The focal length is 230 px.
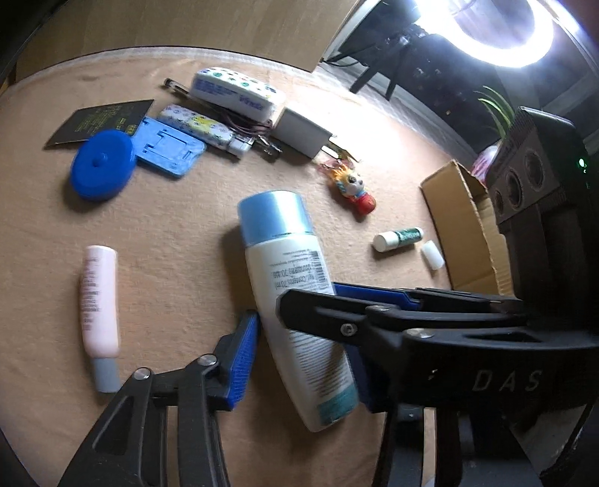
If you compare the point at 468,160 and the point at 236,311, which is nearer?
the point at 236,311

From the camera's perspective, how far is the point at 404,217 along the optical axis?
9.34 inches

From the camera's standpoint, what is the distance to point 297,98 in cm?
22.9

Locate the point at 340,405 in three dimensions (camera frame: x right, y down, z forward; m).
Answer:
(0.023, 0.084, 0.108)

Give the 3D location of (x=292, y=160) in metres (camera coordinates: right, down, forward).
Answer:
(-0.006, -0.082, 0.187)

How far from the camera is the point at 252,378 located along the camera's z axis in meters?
0.117

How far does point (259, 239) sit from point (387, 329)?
0.264 feet

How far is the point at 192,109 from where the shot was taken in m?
0.158

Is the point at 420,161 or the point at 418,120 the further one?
the point at 418,120

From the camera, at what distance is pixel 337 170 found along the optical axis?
192 millimetres

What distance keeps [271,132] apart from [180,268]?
13.6 centimetres

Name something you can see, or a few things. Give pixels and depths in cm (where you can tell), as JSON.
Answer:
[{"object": "blue lid", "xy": [101, 169]}, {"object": "tissue pack", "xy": [236, 92], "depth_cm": 14.5}, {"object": "open cardboard box", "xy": [464, 232], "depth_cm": 22.4}, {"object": "pink tube", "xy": [99, 300]}, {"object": "charger", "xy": [303, 131], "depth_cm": 17.4}]

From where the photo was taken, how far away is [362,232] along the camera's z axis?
195 millimetres

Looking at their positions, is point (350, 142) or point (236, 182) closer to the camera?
point (236, 182)

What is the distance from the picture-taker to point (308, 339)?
111 mm

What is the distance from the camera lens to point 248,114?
0.525ft

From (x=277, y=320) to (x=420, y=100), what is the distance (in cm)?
71.2

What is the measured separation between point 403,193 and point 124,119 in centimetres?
29.9
